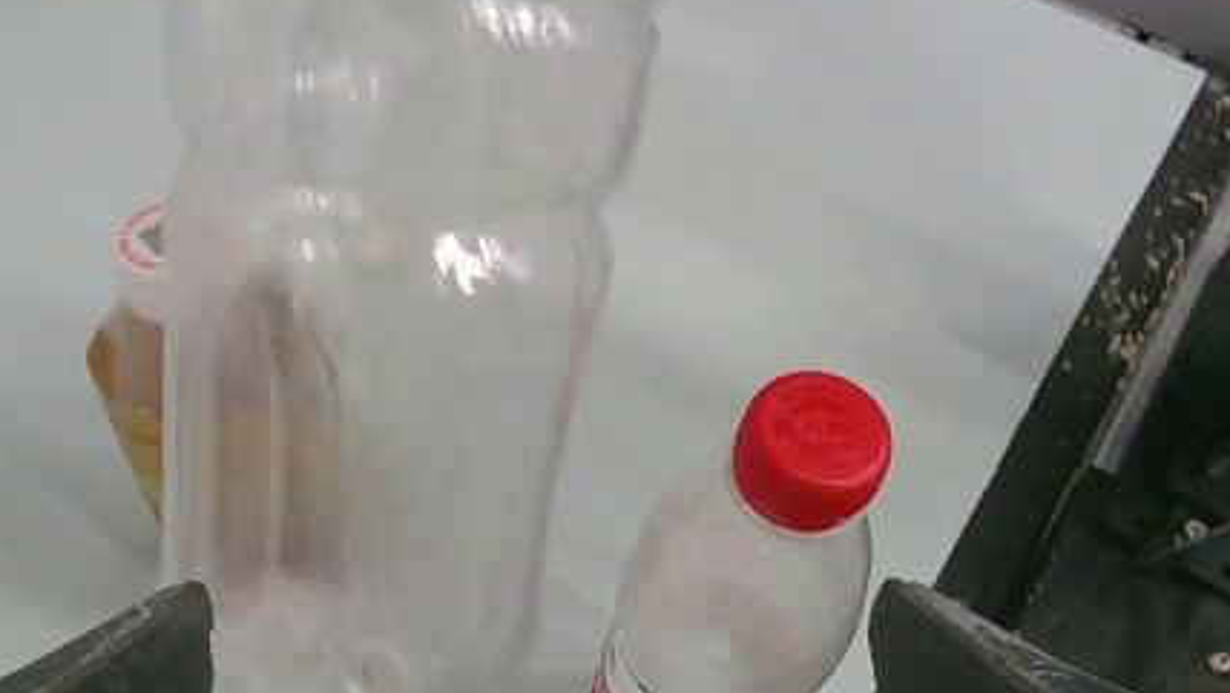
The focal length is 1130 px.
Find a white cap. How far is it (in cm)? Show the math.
Position in the image: (139, 240)
Edges: (138, 211), (143, 315)
Apparent span = √((143 − 138)² + (315 − 211)²) = 104 px
Actual span ≈ 2.8 cm
Distance = focal length × actual span / apparent span = 1130 × 2.8 / 104 = 30.4 cm
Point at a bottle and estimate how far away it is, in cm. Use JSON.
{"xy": [748, 576], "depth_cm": 25.6}
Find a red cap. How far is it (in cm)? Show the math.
Position in the image: (811, 455)
Edges: (776, 521), (847, 379)
Apparent span = √((847 − 776)² + (521 − 379)²) = 159 px
Actual span ≈ 3.4 cm
Distance = focal length × actual span / apparent span = 1130 × 3.4 / 159 = 24.2 cm
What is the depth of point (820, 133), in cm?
59.9
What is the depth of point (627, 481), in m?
0.485
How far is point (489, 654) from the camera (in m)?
0.442
